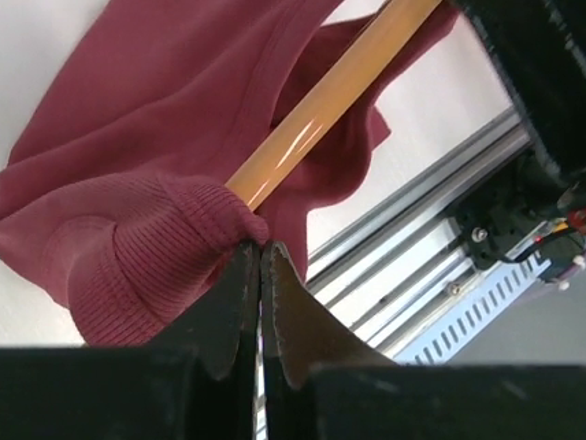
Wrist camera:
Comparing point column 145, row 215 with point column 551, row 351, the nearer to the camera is point column 145, row 215.
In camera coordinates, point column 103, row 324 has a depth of 15 cm.
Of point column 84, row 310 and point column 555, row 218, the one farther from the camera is point column 555, row 218.
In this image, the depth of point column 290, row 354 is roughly 8 cm.
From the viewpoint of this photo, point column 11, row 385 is 3 cm away.
